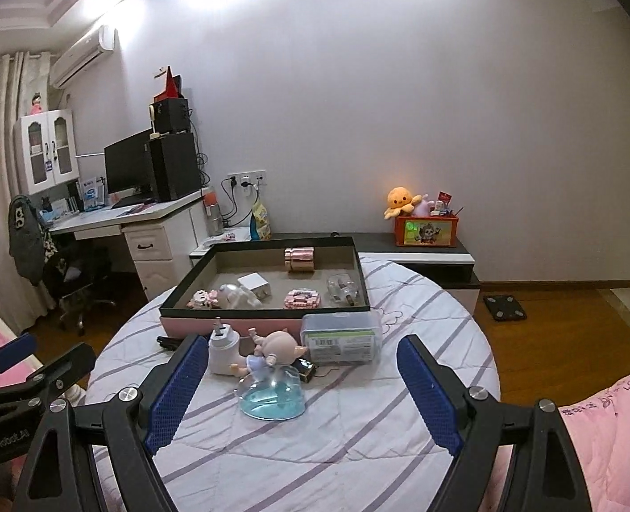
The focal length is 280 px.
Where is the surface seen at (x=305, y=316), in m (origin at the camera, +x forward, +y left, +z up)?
(0.302, 0.010, -0.068)

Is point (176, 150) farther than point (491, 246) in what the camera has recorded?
No

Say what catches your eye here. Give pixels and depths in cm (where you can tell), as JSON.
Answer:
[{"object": "orange plush", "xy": [400, 198], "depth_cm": 133.0}, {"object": "clear plastic case", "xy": [342, 338]}, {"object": "white plug adapter", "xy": [225, 350], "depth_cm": 28.1}, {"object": "copper cylinder", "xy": [300, 260], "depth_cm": 49.4}, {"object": "low dark cabinet", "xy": [418, 254], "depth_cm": 127.1}]

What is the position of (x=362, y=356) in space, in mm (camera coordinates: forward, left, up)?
(293, -54, -113)

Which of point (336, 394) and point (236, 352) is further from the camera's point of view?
point (236, 352)

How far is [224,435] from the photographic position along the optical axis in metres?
0.21

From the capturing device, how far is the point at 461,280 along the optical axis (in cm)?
123.1

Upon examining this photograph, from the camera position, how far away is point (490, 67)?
1067 mm

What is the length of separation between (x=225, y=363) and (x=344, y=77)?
58.82 inches

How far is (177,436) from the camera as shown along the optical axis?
205 millimetres

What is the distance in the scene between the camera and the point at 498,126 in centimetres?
120.9

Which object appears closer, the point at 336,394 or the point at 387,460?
the point at 387,460

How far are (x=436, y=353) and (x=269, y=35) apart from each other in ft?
5.62

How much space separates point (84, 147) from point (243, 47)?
1.66 meters

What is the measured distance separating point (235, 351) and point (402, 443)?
0.660 feet

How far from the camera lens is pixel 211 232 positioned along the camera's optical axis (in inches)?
62.86

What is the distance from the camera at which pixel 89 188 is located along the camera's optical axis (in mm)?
1734

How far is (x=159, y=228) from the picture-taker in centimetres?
117.9
